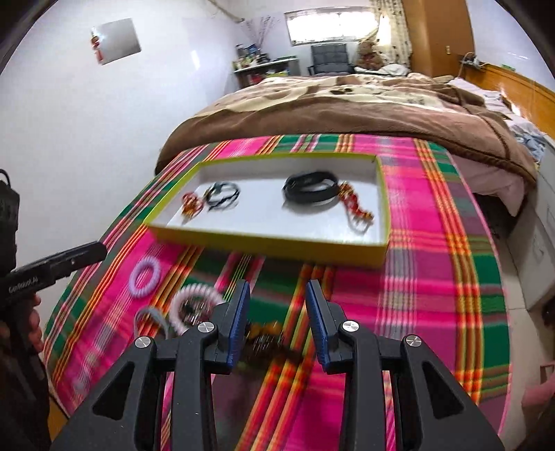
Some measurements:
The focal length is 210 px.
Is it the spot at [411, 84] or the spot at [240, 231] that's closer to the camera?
The spot at [240, 231]
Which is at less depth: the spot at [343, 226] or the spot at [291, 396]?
The spot at [291, 396]
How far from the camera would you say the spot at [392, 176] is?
Approximately 253 millimetres
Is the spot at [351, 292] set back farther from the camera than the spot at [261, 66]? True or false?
False
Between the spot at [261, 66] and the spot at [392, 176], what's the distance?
Approximately 2710 millimetres
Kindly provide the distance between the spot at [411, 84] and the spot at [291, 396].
Approximately 1461 millimetres
